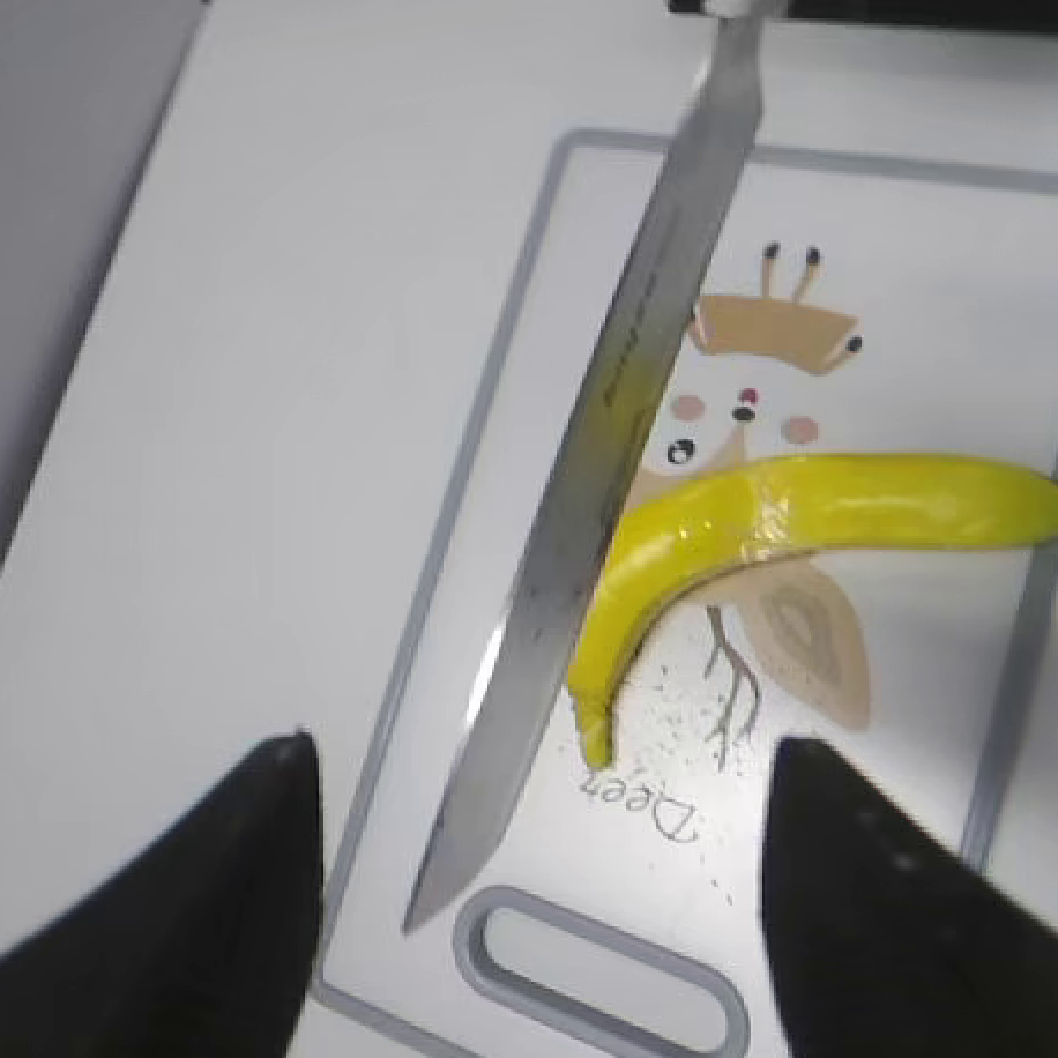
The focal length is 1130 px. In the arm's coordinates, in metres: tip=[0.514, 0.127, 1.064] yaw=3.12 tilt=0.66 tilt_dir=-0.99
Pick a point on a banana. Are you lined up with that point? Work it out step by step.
Banana: at (768, 509)
Spot straight below the gripper: (872, 753)
Gap right in the image: about -0.027 m
Gap up in the image: about 0.081 m
Image right, in the arm's axes = (cos(yaw), sin(yaw)) = (cos(3.12), sin(3.12)) = (-1.000, 0.022)
Image up, in the arm's axes = (-sin(yaw), cos(yaw)) = (-0.022, -1.000)
Move = gap right * image right + gap up * image up = -0.027 * (-1.000, 0.022) + 0.081 * (-0.022, -1.000) = (0.025, -0.082) m
Target = tip + move = (0.514, 0.127) + (0.025, -0.082) = (0.539, 0.045) m
Distance to move = sqrt(0.025^2 + (-0.082)^2) = 0.086 m
Lined up (within 0.02 m)? 0.086 >= 0.02, so no
